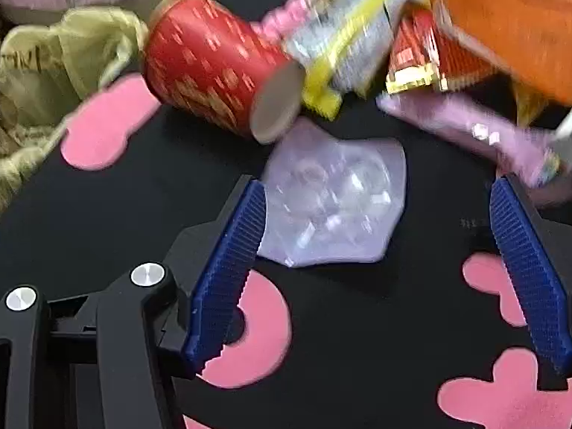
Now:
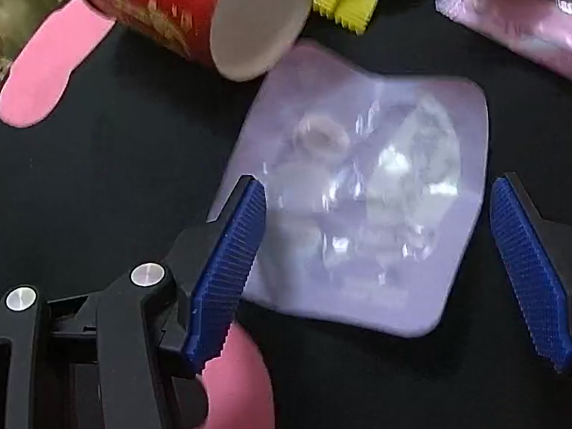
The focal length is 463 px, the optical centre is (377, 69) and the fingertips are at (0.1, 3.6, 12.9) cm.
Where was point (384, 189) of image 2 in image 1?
[348, 200]
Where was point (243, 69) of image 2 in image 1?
[266, 136]
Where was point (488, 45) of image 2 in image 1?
[406, 125]
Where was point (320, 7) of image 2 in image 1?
[305, 102]
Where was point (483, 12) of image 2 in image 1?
[404, 106]
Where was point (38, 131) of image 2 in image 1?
[105, 174]
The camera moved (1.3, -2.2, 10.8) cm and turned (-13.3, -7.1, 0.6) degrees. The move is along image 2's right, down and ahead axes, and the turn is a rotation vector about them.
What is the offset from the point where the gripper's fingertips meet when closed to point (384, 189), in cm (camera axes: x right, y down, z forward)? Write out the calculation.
Match in image 1: (348, 200)
Lens distortion: small
Corrected for the turn = (348, 200) rotated by (13.3, 7.1, -0.6) degrees = (406, 89)
Shift in y = 89 − 189 = -100 px
Pixels from centre = 89 − 69 = 20 px
Depth = (focal length × move down − pixels from centre × move ahead) ÷ shift = (463 × (-2.2) − 20 × 10.8) ÷ (-100) = (-1018.6 − 216) ÷ (-100) = -1234.6 ÷ (-100) = 12.3 cm
Right of the camera = (x − centre x) × depth ÷ focal length = (384 − 377) × 12.3 ÷ 463 = 0.2 cm
Down from the camera = (y − centre y) × depth ÷ focal length = (189 − 69) × 12.3 ÷ 463 = 3.2 cm
Offset = (right, down, depth) − fingertips = (0.2, 3.2, 12.3) − (0.1, 3.6, 12.9) = (0.1, -0.4, -0.6) cm
If I closed now, would that point be between the fingertips? yes
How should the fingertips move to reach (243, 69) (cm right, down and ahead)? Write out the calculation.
Match in image 1: (266, 136)
Lens distortion: small
Corrected for the turn = (266, 136) rotated by (13.3, 7.1, -0.6) degrees = (326, 28)
Shift in x = 326 − 243 = 83 px
Pixels from centre = 326 − 377 = -51 px
Depth = (focal length × move right − pixels from centre × move ahead) ÷ shift = (463 × 1.3 − (-51) × 10.8) ÷ 83 = (601.9 − (-550.8)) ÷ 83 = 1152.7 ÷ 83 = 13.9 cm
Right of the camera = (x − centre x) × depth ÷ focal length = (243 − 377) × 13.9 ÷ 463 = -4.0 cm
Down from the camera = (y − centre y) × depth ÷ focal length = (69 − 69) × 13.9 ÷ 463 = 0.0 cm
Offset = (right, down, depth) − fingertips = (-4.0, 0.0, 13.9) − (0.1, 3.6, 12.9) = (-4.1, -3.6, 1.0) cm
If I closed now, would that point be between the fingertips? no
